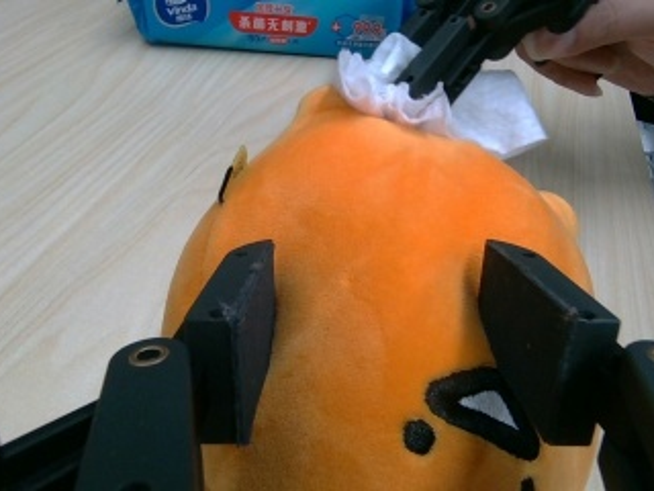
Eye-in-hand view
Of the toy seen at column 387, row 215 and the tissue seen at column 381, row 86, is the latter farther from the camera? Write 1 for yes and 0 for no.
1
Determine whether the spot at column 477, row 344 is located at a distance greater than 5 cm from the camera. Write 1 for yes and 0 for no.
1
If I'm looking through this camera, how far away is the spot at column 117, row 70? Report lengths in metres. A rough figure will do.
Close to 0.30 m.
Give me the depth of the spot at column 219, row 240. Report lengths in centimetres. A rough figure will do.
About 10 cm.
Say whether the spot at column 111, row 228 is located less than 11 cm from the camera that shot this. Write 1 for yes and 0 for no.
0
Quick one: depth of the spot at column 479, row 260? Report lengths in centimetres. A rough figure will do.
Estimated at 10 cm.
